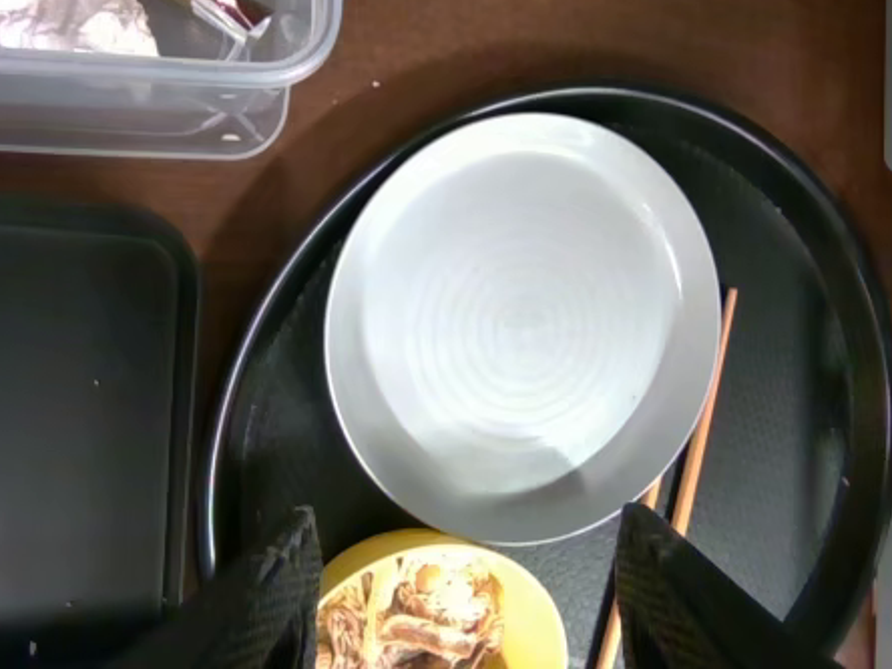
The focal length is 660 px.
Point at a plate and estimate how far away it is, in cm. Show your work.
Location: (523, 318)
Opposite edges: (521, 115), (521, 543)
Apparent size = 543 − 115 = 428 px
True size ≈ 19.0 cm
Distance = focal length × true size ÷ apparent size = 660 × 19.0 ÷ 428 = 29.3 cm
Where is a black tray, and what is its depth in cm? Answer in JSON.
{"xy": [800, 465], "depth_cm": 36.6}
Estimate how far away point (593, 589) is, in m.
0.33
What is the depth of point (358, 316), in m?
0.27
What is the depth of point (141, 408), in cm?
25.1
